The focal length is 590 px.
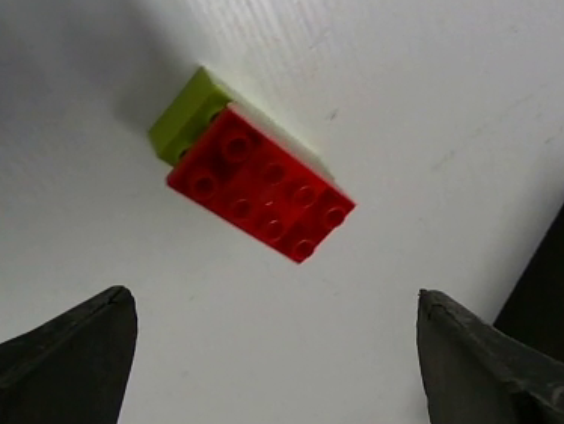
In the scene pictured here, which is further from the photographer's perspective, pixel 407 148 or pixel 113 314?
pixel 407 148

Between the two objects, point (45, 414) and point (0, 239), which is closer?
point (45, 414)

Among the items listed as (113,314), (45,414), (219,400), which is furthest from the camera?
(219,400)

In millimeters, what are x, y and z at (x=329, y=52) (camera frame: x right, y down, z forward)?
(18, -59, 222)

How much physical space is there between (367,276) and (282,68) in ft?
0.402

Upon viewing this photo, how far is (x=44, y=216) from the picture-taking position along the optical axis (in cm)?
22.0

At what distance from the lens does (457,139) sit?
0.876 ft

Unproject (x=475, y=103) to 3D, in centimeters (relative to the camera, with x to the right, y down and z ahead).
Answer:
(8.5, -4.7, 25.9)

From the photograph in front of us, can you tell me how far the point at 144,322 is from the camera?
0.863 ft

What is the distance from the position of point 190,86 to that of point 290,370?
0.565ft

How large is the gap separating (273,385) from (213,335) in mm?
58

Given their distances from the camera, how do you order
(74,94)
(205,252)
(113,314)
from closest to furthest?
1. (113,314)
2. (74,94)
3. (205,252)

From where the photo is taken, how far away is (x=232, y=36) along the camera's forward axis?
0.207 m

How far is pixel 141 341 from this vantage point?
26.9 centimetres

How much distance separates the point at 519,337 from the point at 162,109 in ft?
0.806

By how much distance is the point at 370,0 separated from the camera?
217 millimetres

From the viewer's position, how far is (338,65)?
226mm

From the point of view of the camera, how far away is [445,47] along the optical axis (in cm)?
23.8

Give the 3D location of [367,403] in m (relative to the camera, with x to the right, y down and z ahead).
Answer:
(0.053, 0.118, 0.360)

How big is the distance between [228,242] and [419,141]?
95 millimetres

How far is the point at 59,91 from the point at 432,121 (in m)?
0.150

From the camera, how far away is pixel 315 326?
0.998 feet

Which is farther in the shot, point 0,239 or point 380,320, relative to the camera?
point 380,320
